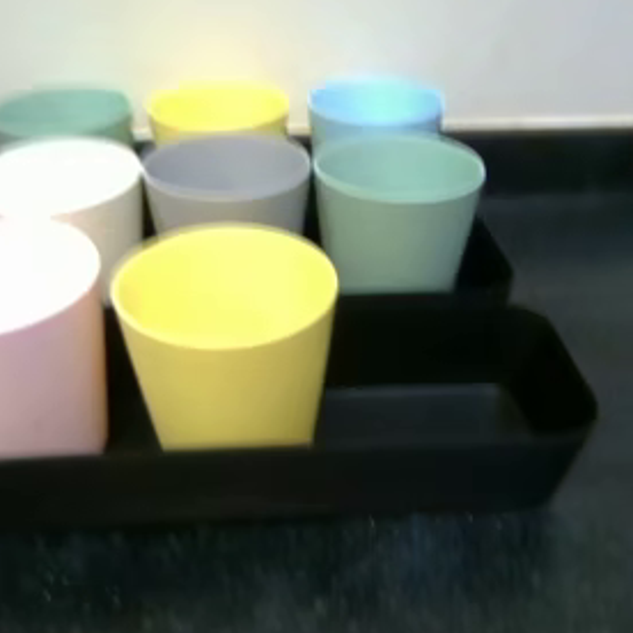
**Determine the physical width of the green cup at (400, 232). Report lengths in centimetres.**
about 6.7 centimeters

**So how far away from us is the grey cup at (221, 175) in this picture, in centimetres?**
about 35.7 centimeters

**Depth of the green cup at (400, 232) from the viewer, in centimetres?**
about 31.4 centimeters

